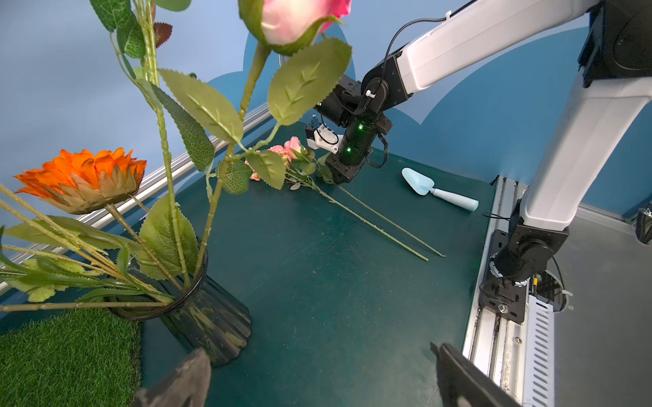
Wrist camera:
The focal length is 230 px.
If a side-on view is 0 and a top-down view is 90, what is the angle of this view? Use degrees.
47°
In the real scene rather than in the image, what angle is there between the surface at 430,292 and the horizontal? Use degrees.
0°
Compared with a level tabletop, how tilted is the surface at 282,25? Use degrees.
73°
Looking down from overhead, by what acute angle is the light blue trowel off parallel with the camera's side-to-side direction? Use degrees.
30°
